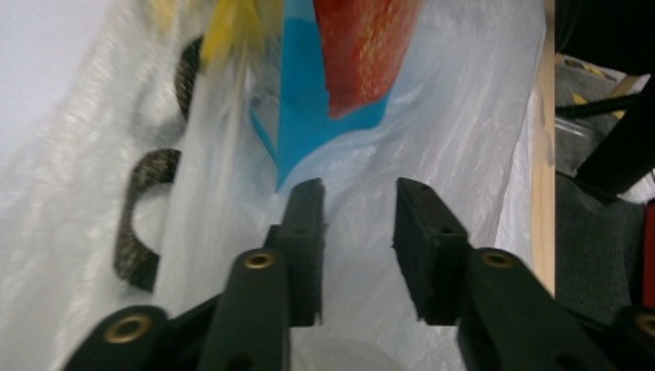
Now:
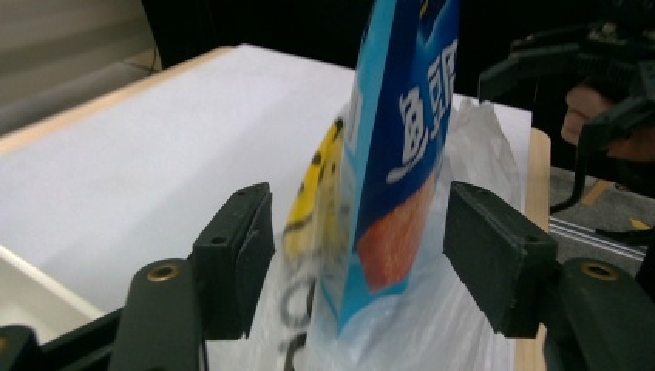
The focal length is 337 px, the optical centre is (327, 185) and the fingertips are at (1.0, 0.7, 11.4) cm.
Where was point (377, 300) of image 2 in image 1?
[339, 138]
